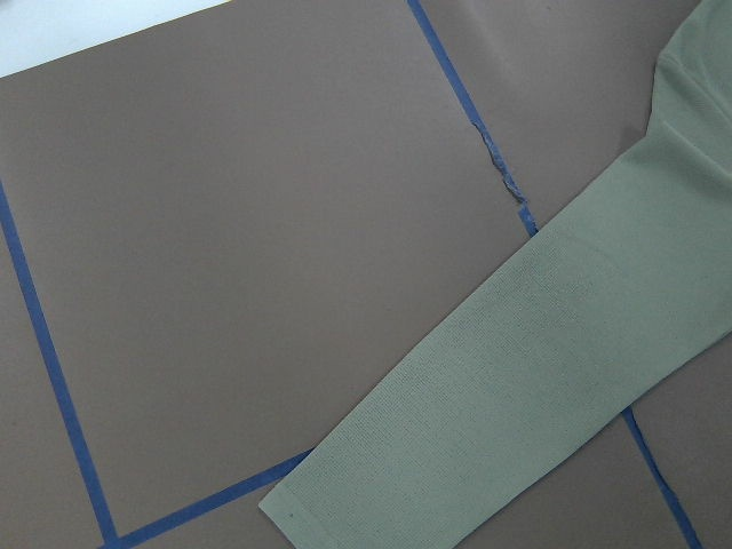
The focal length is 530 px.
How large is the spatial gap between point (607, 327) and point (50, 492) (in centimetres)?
45.6

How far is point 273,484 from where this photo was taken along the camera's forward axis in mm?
405

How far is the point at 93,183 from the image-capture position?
446 mm

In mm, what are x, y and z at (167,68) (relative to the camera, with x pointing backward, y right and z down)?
(-472, -177, -186)

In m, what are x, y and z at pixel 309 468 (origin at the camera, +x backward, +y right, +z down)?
(-0.408, -0.044, 0.146)

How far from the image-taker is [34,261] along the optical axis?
16.90 inches

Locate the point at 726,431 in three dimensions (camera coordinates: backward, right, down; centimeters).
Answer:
(-43.4, 29.5, 12.7)

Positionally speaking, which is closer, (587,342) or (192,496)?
(192,496)

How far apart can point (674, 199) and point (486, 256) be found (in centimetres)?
18.2

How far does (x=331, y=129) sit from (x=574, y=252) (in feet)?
0.779

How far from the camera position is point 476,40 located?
1.633 ft

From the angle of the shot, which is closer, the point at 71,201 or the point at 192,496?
the point at 192,496

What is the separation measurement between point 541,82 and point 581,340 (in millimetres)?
238

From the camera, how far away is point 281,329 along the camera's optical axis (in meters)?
0.430

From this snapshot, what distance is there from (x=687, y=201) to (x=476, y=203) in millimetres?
193

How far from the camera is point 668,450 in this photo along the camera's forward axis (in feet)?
1.404

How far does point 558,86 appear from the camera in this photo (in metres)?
0.493

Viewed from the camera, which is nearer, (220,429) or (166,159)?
(220,429)

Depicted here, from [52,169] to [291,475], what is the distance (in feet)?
1.051

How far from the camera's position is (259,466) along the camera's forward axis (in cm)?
40.7

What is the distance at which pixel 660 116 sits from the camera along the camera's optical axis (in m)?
0.493
